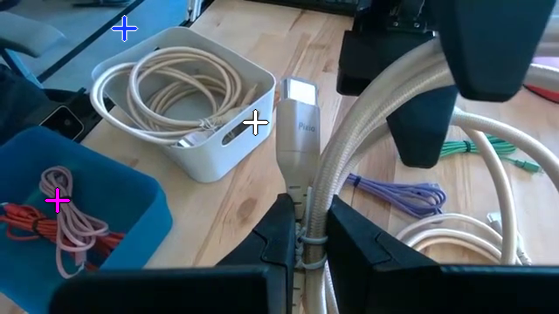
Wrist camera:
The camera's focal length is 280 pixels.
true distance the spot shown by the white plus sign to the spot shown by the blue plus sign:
216.2 centimeters
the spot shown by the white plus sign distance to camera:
33.3 centimeters
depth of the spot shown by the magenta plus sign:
28.1 centimeters
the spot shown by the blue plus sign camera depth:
197.5 centimeters
